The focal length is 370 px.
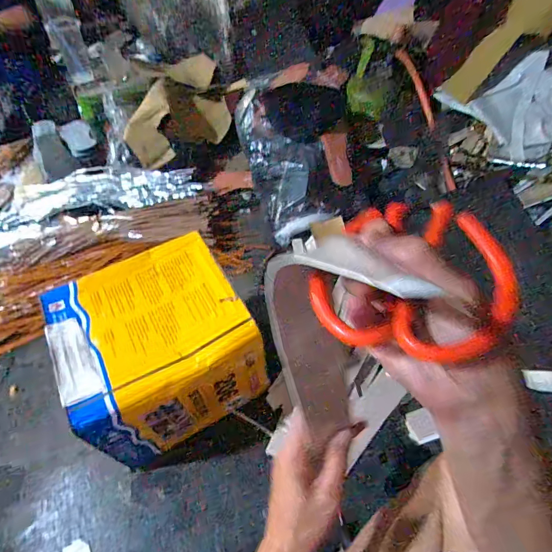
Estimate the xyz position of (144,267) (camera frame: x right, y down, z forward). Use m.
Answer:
(-0.207, -0.014, 0.587)

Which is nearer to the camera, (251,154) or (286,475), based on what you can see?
(286,475)

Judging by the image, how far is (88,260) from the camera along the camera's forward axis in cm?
91.8

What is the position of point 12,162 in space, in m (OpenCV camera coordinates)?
(-0.884, -0.381, 1.246)

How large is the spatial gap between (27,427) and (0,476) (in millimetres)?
80

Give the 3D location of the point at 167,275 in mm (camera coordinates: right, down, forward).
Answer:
(-168, 0, 577)

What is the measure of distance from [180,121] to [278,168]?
35.1cm

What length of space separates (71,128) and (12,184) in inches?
10.52

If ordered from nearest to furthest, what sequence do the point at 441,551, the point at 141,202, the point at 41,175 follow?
the point at 441,551, the point at 141,202, the point at 41,175

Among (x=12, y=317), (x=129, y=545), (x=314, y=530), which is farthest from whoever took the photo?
(x=12, y=317)

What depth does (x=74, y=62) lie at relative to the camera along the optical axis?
1.089m

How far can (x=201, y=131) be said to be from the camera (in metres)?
1.126

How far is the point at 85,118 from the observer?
3.818 ft

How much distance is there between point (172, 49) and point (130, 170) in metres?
0.497

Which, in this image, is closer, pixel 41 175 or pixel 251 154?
pixel 251 154

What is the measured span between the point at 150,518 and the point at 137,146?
859 millimetres

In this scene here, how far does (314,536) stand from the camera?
330 mm

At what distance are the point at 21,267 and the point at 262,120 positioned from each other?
72.1 centimetres

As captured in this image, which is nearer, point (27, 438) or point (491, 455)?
point (491, 455)

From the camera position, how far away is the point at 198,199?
96.7cm

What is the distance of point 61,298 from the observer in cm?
54.9

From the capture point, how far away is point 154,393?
0.478m

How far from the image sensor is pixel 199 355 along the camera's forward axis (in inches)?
19.50
